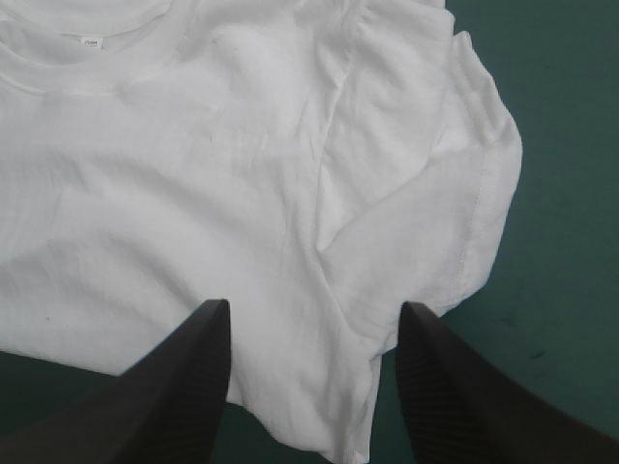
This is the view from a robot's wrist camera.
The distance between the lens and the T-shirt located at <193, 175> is 29.0 centimetres.
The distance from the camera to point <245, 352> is 26.7 centimetres.
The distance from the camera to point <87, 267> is 29.7 centimetres.
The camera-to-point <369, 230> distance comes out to 26.6 centimetres.
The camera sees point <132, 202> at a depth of 29.6 centimetres.
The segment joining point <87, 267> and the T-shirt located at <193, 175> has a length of 8.8 centimetres.
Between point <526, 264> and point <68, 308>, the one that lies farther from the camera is point <68, 308>.
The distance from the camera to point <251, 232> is 27.8 centimetres.
